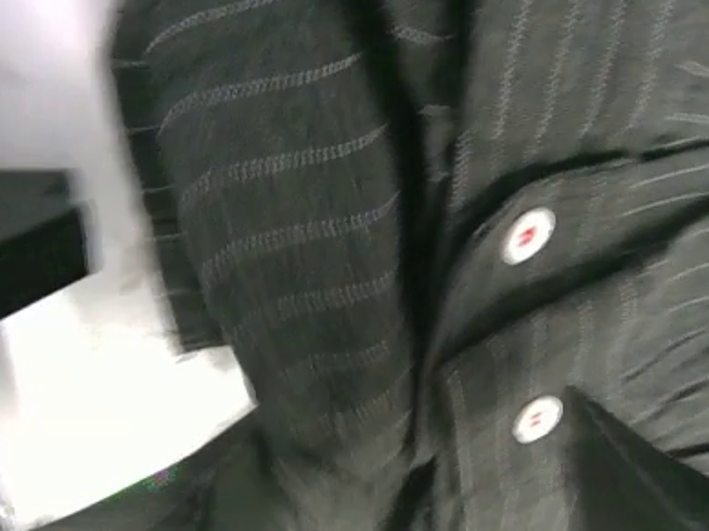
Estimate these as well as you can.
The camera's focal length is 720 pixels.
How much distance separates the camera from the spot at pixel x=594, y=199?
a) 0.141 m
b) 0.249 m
a
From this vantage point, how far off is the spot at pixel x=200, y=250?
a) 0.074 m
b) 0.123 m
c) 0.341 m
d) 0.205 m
b
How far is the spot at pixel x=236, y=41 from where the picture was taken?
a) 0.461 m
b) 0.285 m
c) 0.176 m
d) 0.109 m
d
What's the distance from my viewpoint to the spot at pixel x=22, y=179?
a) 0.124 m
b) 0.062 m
a
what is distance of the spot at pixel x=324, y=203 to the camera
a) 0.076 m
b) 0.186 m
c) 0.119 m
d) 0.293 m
c
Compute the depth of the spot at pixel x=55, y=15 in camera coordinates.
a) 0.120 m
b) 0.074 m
a
